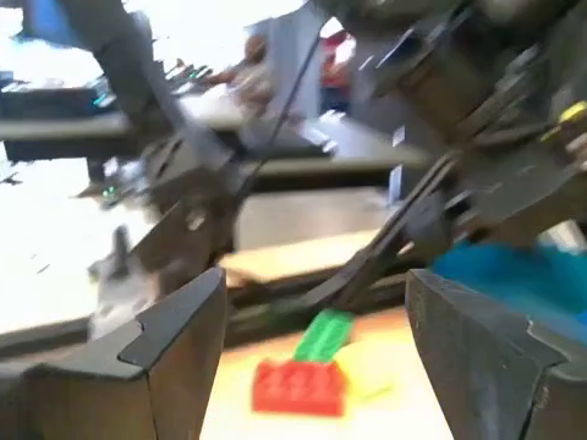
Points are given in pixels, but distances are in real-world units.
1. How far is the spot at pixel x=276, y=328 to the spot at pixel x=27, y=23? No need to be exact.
22 inches
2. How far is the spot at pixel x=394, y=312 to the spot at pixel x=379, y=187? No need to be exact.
15 inches
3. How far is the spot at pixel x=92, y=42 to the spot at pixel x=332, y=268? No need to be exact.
11 inches
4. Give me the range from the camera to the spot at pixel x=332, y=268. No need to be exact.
16 inches
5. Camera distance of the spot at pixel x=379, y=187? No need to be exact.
29 inches
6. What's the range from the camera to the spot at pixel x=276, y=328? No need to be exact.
14 inches
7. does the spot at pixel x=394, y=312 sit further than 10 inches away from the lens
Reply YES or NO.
YES
